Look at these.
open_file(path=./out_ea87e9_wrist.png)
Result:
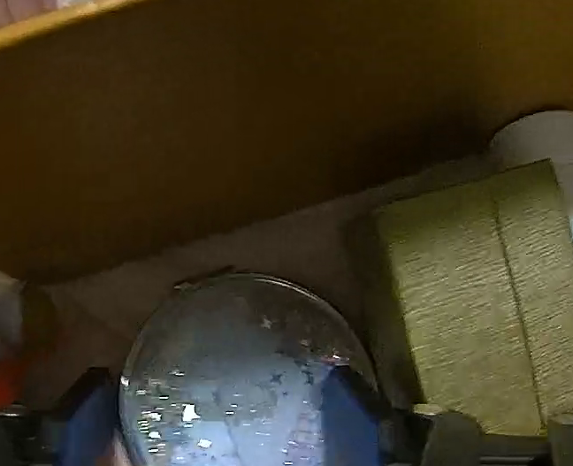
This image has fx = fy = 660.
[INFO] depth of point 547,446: 9.0 cm.
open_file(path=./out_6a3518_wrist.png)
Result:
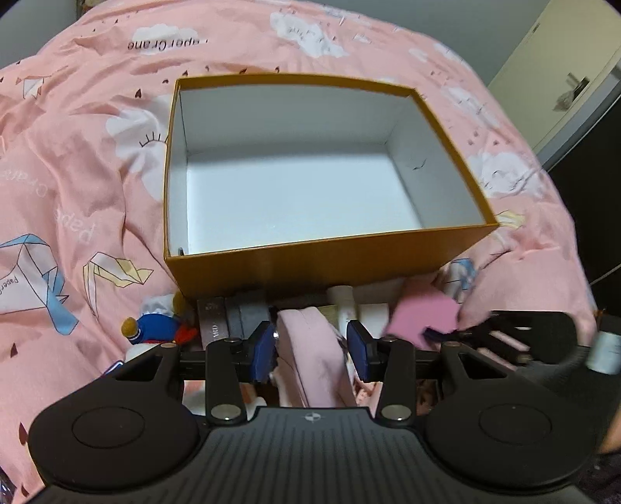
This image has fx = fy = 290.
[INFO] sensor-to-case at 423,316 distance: 28.0 cm.
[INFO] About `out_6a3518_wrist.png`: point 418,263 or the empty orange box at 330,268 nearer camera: The empty orange box at 330,268.
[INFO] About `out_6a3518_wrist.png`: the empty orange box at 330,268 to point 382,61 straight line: 73.1 cm.
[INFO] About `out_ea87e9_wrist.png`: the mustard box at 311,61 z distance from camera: 9.6 cm.
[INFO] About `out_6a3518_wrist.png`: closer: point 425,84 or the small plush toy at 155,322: The small plush toy at 155,322.
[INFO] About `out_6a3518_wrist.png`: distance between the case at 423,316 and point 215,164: 30.4 cm.
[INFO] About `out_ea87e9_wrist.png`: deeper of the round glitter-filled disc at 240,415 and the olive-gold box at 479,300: The round glitter-filled disc.
